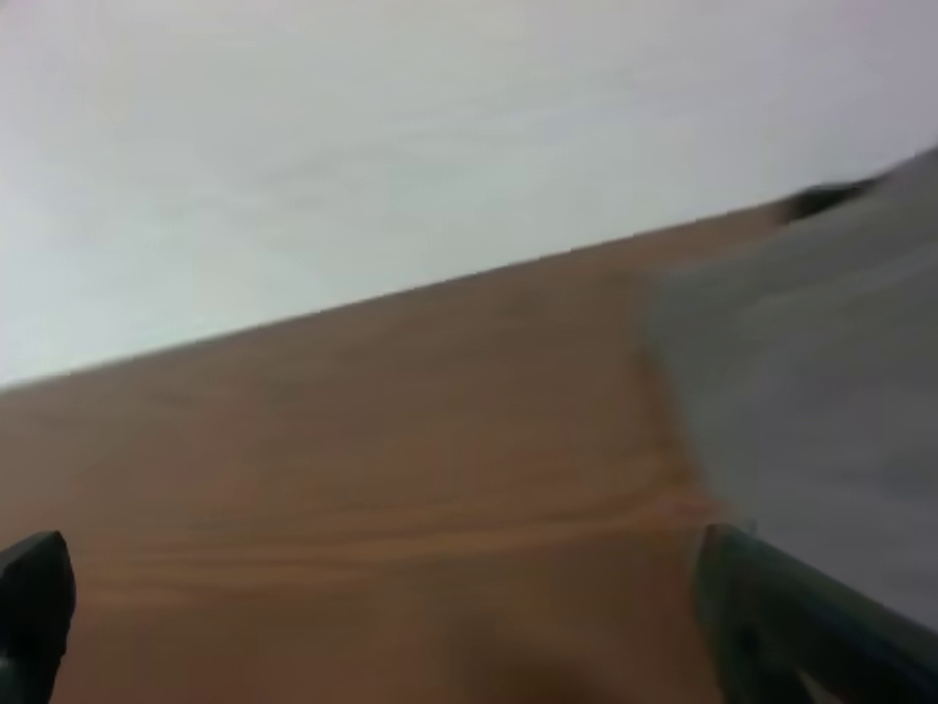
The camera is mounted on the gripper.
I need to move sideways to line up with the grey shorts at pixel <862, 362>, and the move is 24.0 cm to the right.
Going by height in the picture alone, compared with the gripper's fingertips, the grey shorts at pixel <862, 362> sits higher.
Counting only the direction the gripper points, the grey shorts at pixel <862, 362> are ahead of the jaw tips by 21.1 cm.
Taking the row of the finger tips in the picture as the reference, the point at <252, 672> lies below it.
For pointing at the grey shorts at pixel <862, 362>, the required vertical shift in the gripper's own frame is down.
